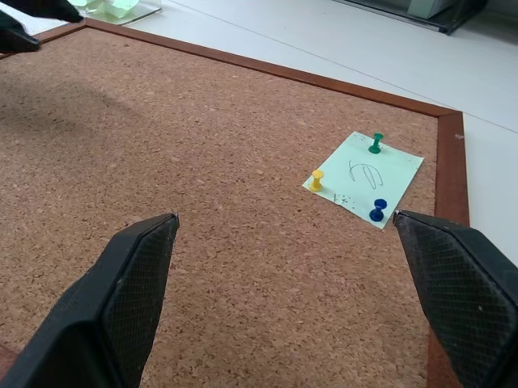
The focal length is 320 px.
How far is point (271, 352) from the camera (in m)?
0.118
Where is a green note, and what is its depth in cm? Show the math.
Pixel: (363, 178)
Edges: (330, 154), (403, 194)
Size in pixels = sqrt((403 - 330)**2 + (194 - 154)**2) = 83 px
True size ~ 5.0 cm
Depth = focal length * true size / size in pixels = 320 * 5.0 / 83 = 19.3 cm
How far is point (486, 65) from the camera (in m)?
0.354
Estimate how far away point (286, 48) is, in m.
0.344
